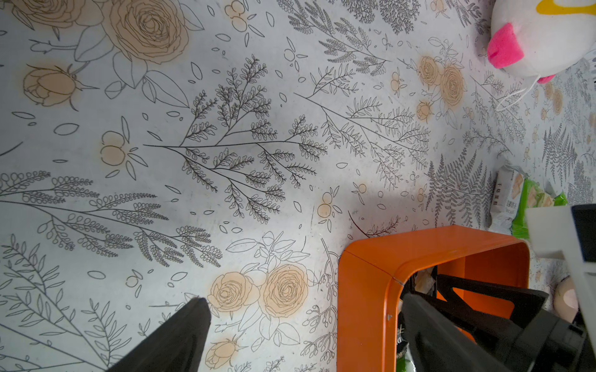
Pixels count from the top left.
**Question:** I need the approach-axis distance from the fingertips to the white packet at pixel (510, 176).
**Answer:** 18.2 cm

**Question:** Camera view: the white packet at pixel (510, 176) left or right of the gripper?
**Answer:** right

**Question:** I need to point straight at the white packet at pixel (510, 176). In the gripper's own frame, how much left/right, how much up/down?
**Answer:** right by 26.5 cm / down by 2.1 cm

